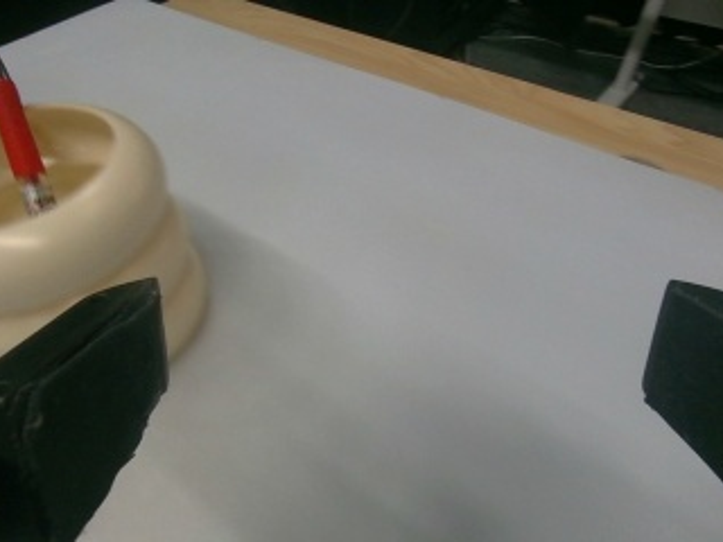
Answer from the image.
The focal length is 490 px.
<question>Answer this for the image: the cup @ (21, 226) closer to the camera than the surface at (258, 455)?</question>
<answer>Yes</answer>
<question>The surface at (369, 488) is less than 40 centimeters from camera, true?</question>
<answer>Yes</answer>
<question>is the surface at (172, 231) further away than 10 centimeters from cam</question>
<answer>Yes</answer>
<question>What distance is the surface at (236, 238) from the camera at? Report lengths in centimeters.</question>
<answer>Somewhere near 28.8 centimeters.</answer>
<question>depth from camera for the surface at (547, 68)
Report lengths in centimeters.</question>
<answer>It's 173.4 centimeters away.</answer>
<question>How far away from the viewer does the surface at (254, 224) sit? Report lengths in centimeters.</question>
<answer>29.5 centimeters or so.</answer>
